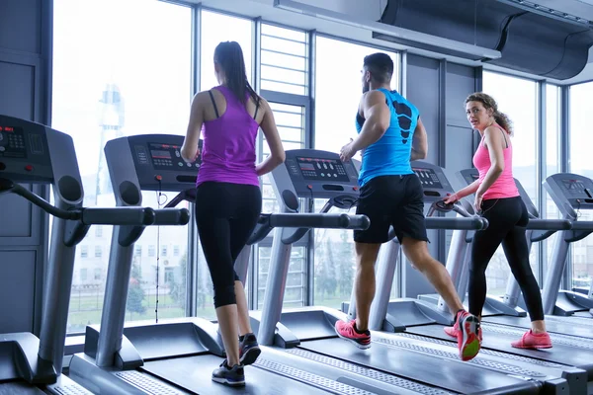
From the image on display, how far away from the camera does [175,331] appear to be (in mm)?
3729

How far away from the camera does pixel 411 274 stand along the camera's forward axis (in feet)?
20.5

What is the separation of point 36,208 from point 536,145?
5604mm

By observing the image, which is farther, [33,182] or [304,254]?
[304,254]

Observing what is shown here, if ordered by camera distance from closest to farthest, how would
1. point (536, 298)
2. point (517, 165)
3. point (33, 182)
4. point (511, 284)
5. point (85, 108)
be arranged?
1. point (33, 182)
2. point (536, 298)
3. point (85, 108)
4. point (511, 284)
5. point (517, 165)

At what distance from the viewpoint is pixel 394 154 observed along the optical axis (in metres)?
3.26

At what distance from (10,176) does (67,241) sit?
395 mm

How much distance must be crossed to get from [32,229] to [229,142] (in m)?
2.07

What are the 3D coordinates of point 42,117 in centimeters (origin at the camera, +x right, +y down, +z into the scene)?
(-166, -52, 423)

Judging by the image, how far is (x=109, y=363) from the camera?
3.22 m

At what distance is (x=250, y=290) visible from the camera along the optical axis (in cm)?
531

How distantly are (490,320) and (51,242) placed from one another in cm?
348

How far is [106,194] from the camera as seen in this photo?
468 centimetres

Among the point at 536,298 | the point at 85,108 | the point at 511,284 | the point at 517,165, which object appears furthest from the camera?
the point at 517,165

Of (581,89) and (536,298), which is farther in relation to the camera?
(581,89)

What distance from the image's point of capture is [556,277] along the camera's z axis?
5.46 m

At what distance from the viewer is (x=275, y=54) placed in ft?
18.1

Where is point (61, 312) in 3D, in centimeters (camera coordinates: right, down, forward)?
(-108, 53, 299)

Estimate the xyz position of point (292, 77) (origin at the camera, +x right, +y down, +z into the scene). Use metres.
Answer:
(-0.04, -1.04, 5.64)

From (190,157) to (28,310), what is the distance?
2059 millimetres

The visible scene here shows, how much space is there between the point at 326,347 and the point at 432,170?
1.52 meters

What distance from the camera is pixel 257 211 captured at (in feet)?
9.31

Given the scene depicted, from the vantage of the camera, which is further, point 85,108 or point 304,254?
point 304,254
